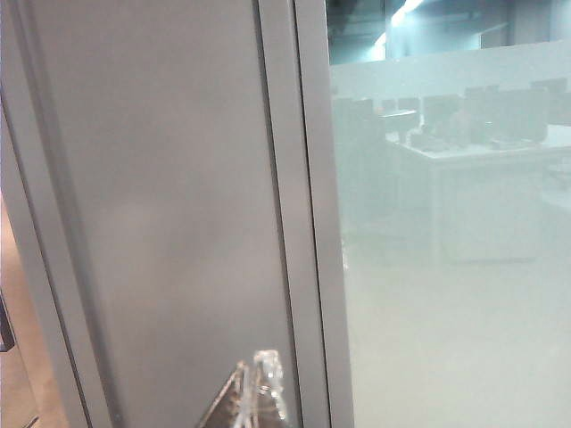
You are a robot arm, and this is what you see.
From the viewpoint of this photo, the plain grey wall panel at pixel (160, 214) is 373 mm away.
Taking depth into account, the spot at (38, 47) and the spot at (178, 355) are 307 mm apart.
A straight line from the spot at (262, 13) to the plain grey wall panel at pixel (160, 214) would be 193 mm long.
